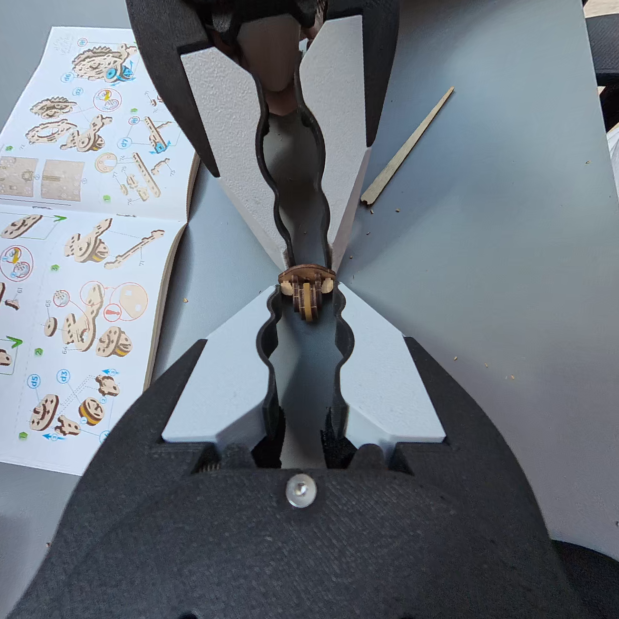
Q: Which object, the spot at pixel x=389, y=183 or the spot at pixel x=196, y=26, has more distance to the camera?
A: The spot at pixel x=389, y=183
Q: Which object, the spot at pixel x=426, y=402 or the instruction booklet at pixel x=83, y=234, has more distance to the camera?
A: The instruction booklet at pixel x=83, y=234
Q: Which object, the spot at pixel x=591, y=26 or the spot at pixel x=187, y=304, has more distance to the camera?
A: The spot at pixel x=591, y=26
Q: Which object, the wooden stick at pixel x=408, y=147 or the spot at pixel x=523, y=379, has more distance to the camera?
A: The wooden stick at pixel x=408, y=147
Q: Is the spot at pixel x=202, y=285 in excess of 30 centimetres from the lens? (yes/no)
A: No
